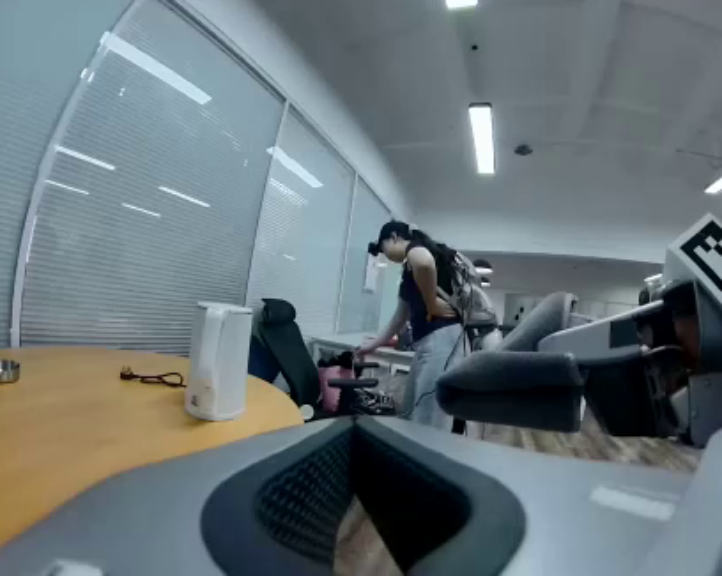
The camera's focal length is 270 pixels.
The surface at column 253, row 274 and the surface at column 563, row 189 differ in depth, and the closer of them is the surface at column 253, row 274.
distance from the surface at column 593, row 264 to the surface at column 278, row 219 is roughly 4.96 m
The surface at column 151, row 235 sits 0.96 m from the camera.
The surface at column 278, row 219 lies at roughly 1.66 m from the camera.
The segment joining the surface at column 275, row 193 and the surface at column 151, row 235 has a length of 0.82 m.
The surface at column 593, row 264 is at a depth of 3.73 m.
